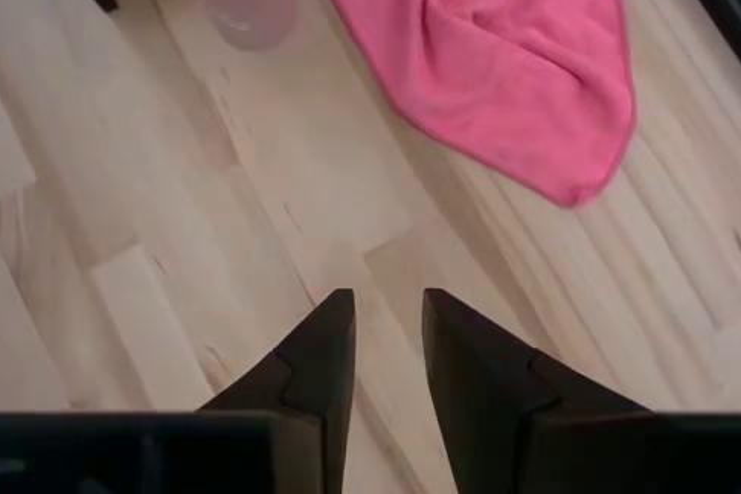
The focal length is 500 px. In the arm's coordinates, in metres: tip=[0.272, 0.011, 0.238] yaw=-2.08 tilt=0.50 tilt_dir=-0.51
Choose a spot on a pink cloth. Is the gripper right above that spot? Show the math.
Pink cloth: pixel (485, 23)
Going straight down, the gripper lands at: (362, 299)
Gap right in the picture ≈ 0.092 m
Gap up in the picture ≈ 0.207 m
Picture right, in the arm's axes = (cos(yaw), sin(yaw)) = (cos(-2.08), sin(-2.08)) = (-0.487, -0.873)
Picture up, in the arm's axes = (-sin(yaw), cos(yaw)) = (0.873, -0.487)
Move = gap right · picture right + gap up · picture up = 0.092 · (-0.487, -0.873) + 0.207 · (0.873, -0.487) = (0.136, -0.181) m
Target = tip + move = (0.272, 0.011) + (0.136, -0.181) = (0.408, -0.170) m
Distance to move = √(0.136² + (-0.181)²) = 0.226 m
Lined up (within 0.02 m)? 0.226 ≥ 0.02, so no
